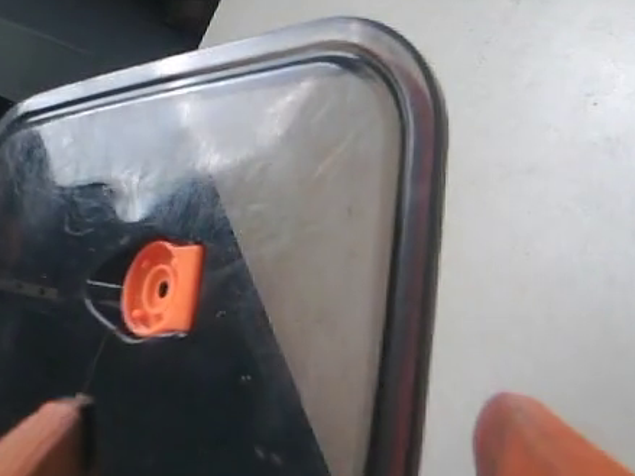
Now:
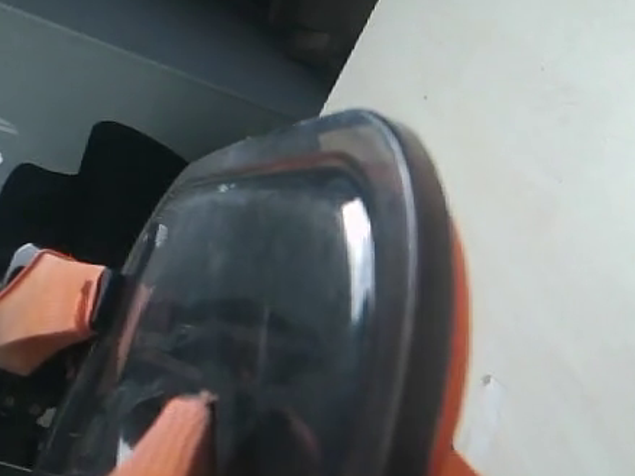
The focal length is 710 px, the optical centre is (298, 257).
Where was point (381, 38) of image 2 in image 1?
[236, 6]
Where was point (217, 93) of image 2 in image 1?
[87, 59]
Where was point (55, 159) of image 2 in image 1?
out of view
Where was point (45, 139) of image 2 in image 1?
out of view
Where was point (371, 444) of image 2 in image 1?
on the gripper
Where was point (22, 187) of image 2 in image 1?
out of view
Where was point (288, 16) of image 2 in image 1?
out of view
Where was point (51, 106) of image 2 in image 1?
out of view
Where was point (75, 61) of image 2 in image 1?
out of view
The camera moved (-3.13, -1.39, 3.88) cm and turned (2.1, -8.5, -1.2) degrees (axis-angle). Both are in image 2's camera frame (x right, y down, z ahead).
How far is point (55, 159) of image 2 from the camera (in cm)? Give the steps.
Match in image 1: out of view, so can't triangulate
Estimated depth ≈ 148.3 cm
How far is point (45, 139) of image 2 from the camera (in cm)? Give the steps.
Match in image 1: out of view, so can't triangulate
Estimated depth ≈ 146.5 cm
